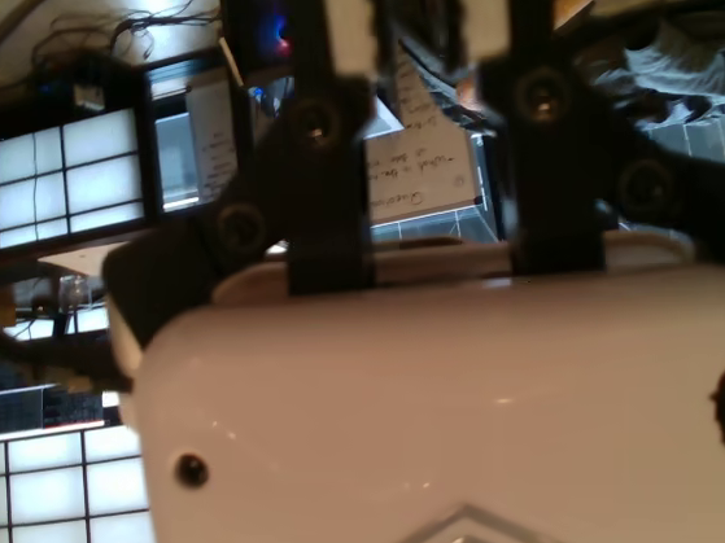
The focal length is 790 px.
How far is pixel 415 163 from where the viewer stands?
2.239 metres

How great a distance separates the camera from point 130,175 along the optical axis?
235.7 centimetres

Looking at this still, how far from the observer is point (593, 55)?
168.6cm

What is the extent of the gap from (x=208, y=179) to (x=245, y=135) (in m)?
0.813

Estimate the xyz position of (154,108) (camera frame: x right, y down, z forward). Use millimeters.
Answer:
(-638, -502, 2445)

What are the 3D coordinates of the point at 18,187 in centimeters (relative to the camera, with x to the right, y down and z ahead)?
(-104.3, -25.5, 241.1)

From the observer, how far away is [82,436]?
7.787 ft

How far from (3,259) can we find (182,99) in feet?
2.839

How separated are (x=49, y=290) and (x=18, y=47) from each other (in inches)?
25.78

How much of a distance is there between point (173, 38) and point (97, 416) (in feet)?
3.479

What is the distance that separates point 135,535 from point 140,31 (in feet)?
4.716

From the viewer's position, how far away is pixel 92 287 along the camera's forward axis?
2056mm

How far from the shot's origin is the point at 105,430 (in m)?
2.368

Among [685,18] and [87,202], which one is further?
[87,202]

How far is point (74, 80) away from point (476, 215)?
3.999 feet

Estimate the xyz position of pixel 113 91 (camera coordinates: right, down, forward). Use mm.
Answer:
(-747, -540, 2389)

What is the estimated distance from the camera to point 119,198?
2.352 m

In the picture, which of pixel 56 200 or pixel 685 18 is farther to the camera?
pixel 56 200

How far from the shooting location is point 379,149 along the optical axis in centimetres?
226.8

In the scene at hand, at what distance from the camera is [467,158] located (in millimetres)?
2202
